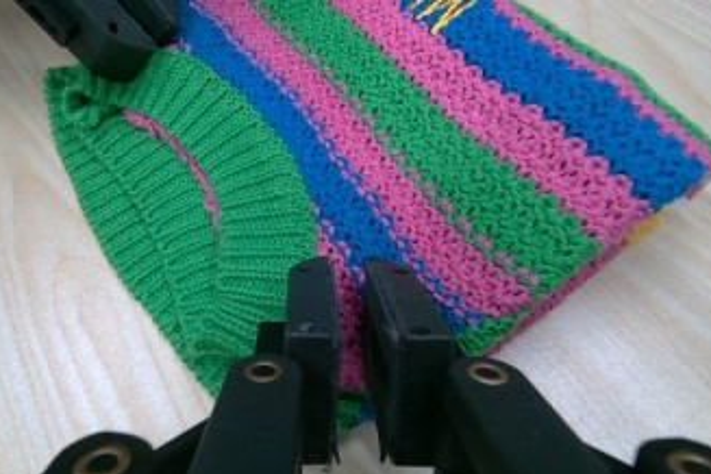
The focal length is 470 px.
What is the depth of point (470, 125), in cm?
10.2
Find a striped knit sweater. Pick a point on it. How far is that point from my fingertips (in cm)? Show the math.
Where the fingertips would meet: pixel (336, 288), depth: about 11.2 cm
Striped knit sweater: pixel (416, 135), depth: about 10.5 cm
Forward = object depth - fingertip depth = 10.5 - 11.2 = -0.7 cm
Right of the fingertips: about 1.7 cm
Down from the fingertips: about -3.4 cm
Straight-line distance = sqrt(forward^2 + right^2 + down^2) = sqrt((-0.7)^2 + 1.7^2 + (-3.4)^2) = 3.9 cm
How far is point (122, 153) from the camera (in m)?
0.133
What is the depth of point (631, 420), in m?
0.104
